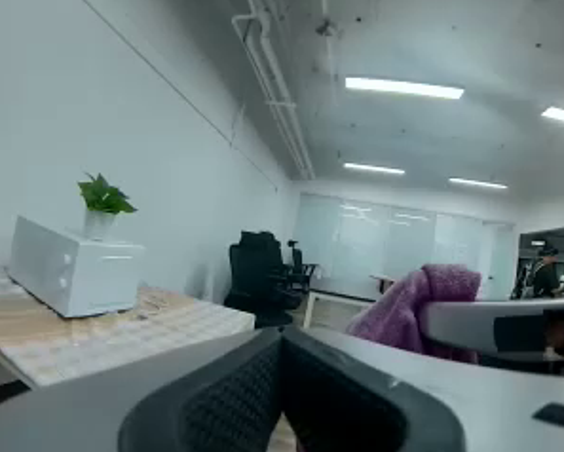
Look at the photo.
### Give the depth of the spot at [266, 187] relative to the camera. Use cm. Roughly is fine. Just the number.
483

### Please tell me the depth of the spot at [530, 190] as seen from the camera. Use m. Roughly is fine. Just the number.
5.28

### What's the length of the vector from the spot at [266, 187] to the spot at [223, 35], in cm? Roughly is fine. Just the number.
266

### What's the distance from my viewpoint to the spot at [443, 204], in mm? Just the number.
5656

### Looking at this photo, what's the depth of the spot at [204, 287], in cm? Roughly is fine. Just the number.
328

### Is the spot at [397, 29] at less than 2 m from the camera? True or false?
false

